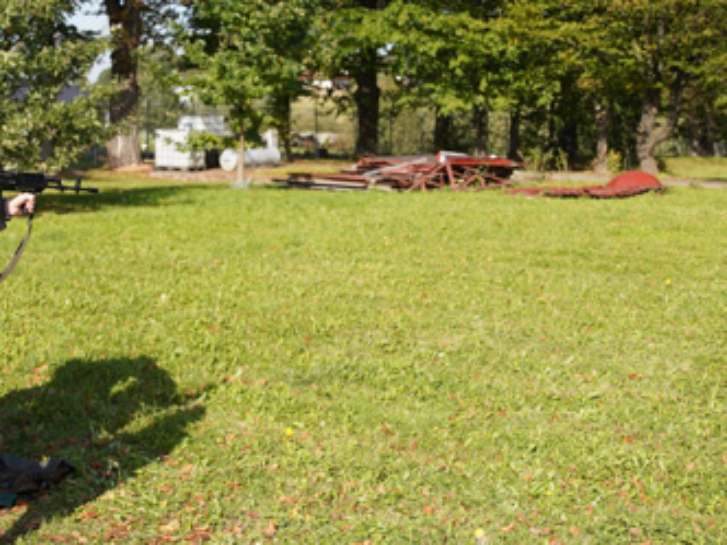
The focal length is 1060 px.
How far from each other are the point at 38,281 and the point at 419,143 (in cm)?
4845

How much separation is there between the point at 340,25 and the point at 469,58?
4610mm

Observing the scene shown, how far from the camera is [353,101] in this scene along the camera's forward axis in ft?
139

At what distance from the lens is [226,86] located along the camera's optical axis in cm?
2481

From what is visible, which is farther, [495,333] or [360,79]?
[360,79]

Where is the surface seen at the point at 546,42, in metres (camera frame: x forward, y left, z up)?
(33.36, -5.65, 7.22)

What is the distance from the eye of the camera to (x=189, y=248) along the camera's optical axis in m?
15.3

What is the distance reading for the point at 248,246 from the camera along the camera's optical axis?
15711 millimetres

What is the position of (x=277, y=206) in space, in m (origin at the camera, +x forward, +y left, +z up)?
(22.24, 1.86, 1.40)

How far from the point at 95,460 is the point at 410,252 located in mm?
9281

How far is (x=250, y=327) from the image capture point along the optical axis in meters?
9.92

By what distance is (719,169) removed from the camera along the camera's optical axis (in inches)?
1665

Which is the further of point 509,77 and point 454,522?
point 509,77

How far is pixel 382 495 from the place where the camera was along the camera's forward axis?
603 cm

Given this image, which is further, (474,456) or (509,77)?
(509,77)

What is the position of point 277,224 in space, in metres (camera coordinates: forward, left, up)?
(18.82, 1.58, 0.87)

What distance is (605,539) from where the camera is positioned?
220 inches

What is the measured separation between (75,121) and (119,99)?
1009 cm

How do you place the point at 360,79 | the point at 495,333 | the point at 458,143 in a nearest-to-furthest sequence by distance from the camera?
the point at 495,333
the point at 360,79
the point at 458,143

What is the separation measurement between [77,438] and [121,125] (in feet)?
52.6

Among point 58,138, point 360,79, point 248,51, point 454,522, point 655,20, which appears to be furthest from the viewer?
point 360,79

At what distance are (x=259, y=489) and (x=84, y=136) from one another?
15110mm

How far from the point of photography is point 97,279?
12331mm
